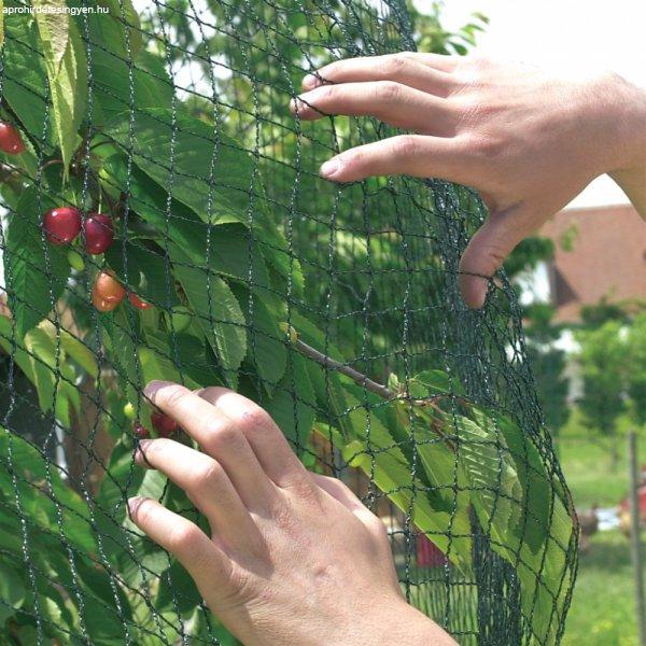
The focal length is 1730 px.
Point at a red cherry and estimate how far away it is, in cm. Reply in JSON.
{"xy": [61, 224], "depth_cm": 85.2}
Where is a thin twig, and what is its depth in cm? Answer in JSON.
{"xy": [368, 380], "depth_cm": 96.0}
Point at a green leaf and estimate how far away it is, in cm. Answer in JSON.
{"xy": [205, 174], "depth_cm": 86.6}
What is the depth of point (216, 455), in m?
0.776
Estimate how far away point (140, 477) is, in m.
1.077
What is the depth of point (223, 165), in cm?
87.1
